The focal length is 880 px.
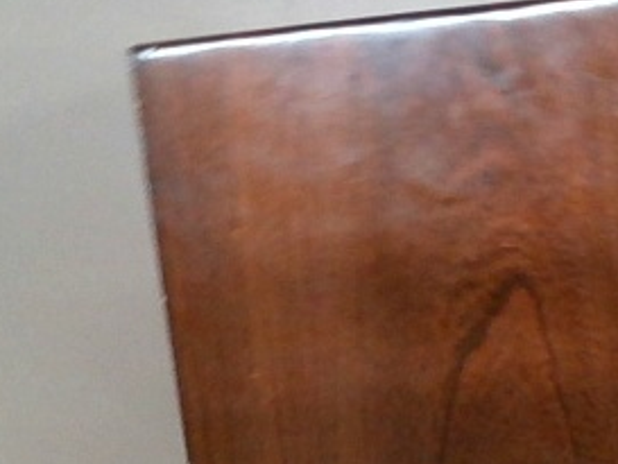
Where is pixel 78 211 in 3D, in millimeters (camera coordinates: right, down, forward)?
(-161, -14, 624)

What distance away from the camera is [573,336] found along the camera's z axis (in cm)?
37.3

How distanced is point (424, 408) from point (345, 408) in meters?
0.035

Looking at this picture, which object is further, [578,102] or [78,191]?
[78,191]

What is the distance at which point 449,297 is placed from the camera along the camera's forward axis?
0.378m

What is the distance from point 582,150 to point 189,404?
0.208 meters

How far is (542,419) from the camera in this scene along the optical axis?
1.252ft

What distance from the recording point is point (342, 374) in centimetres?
39.2

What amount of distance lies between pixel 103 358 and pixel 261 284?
0.953ft

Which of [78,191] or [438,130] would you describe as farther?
[78,191]

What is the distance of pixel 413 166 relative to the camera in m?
0.370

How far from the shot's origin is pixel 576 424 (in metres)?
0.380

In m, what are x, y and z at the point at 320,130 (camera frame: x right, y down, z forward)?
(0.005, -0.043, 0.373)

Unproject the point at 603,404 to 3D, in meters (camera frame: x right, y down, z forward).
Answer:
(0.128, 0.075, 0.376)

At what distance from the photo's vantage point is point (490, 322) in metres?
0.377

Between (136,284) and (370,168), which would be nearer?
(370,168)

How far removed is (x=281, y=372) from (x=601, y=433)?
0.469 feet

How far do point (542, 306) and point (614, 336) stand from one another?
0.033 meters

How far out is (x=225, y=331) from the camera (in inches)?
15.64

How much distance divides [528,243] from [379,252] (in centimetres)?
6.4

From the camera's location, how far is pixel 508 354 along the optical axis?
37.9 centimetres
